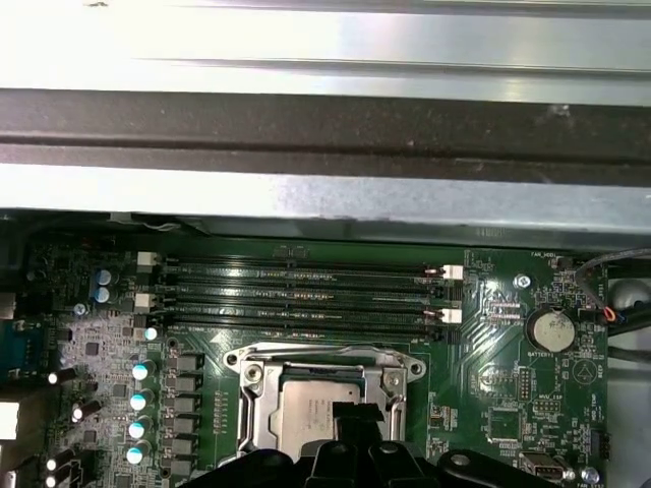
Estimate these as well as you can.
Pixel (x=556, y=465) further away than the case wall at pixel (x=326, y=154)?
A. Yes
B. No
A. Yes

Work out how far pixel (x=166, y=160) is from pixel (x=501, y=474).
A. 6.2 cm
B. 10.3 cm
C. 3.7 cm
B. 10.3 cm

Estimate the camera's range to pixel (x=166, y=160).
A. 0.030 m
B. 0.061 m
B. 0.061 m

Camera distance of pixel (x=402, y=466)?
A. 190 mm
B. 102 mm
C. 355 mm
B. 102 mm

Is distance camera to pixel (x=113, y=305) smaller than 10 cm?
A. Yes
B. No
B. No

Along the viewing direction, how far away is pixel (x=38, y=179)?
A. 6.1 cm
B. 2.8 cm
A. 6.1 cm

